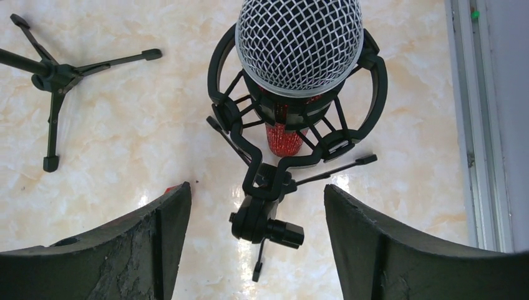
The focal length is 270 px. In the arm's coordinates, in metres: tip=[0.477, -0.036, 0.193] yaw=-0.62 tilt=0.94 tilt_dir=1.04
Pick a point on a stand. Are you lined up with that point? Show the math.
Stand: at (55, 77)
Going straight down, the gripper lands at: (257, 189)
Offset right in the picture ≈ -0.259 m
Offset up in the picture ≈ 0.119 m
Picture right, in the arm's axes = (cos(yaw), sin(yaw)) = (cos(-0.62), sin(-0.62)) = (0.814, -0.581)
Picture up, in the arm's axes = (-sin(yaw), cos(yaw)) = (0.581, 0.814)
Move = offset right · picture right + offset up · picture up = -0.259 · (0.814, -0.581) + 0.119 · (0.581, 0.814) = (-0.142, 0.247) m
Target = tip + move = (0.477, -0.036) + (-0.142, 0.247) = (0.335, 0.211) m
Distance to move = √((-0.142)² + 0.247²) = 0.285 m
Lined up (within 0.02 m)? 0.285 ≥ 0.02, so no
